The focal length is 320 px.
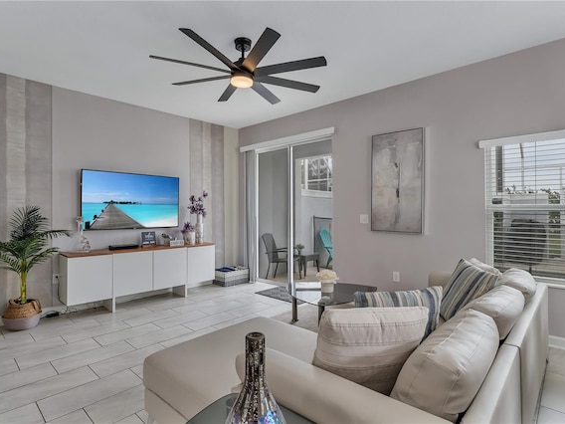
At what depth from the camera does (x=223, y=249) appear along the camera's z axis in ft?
18.7

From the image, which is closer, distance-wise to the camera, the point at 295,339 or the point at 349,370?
the point at 349,370

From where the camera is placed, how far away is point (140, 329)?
3298mm

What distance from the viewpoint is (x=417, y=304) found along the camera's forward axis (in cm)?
145

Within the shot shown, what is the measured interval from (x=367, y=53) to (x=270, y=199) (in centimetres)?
300

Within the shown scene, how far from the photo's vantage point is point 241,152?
5875 millimetres

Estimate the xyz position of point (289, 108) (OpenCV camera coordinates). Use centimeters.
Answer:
(11, -152, 475)

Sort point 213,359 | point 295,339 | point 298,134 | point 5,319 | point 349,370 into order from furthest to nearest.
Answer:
1. point 298,134
2. point 5,319
3. point 295,339
4. point 213,359
5. point 349,370

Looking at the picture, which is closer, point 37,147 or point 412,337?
point 412,337

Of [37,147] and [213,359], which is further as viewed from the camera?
[37,147]

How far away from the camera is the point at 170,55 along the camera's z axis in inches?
120

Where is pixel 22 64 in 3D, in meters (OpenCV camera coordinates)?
(-2.65, -1.50, 3.21)

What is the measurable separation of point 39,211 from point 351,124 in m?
3.97

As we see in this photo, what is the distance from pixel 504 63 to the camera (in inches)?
125

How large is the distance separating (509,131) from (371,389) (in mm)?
3104

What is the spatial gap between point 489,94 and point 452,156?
681 mm

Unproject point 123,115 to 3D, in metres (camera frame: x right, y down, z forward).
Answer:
(-2.18, -1.32, 4.36)

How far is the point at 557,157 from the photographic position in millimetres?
2945

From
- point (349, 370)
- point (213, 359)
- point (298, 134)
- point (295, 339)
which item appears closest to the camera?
point (349, 370)

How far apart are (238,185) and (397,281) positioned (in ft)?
10.7

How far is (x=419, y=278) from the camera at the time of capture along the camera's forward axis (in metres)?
3.73

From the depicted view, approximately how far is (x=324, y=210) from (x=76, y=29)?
354 cm

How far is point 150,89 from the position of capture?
3.87 m
